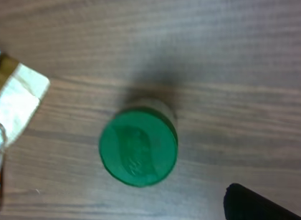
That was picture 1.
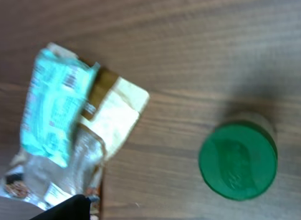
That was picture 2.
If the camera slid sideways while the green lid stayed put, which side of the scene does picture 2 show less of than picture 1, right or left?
Right
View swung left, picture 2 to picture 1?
No
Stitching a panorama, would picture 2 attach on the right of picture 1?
No
